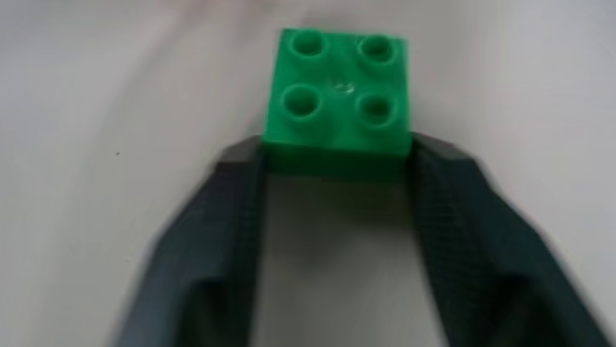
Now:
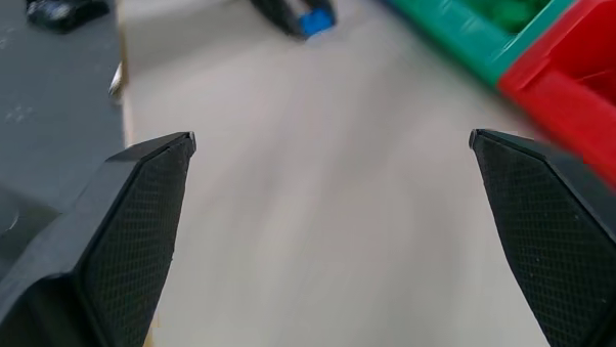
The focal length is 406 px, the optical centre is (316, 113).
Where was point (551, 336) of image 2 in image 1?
on the gripper
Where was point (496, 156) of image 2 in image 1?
on the gripper
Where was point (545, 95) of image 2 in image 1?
out of view
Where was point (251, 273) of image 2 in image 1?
out of view
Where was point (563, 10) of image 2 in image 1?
out of view
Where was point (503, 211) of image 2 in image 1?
on the gripper
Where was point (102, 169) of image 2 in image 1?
on the gripper
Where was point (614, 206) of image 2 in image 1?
on the gripper
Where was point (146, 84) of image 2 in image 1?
out of view
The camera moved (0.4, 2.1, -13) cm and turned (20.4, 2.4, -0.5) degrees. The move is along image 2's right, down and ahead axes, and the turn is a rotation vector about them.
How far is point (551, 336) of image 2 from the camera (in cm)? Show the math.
Match in image 1: it moves with the camera, so can't triangulate
Depth by eye ≈ 7.0 cm
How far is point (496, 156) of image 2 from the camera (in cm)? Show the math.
Match in image 1: it moves with the camera, so can't triangulate
Depth by eye ≈ 9.0 cm
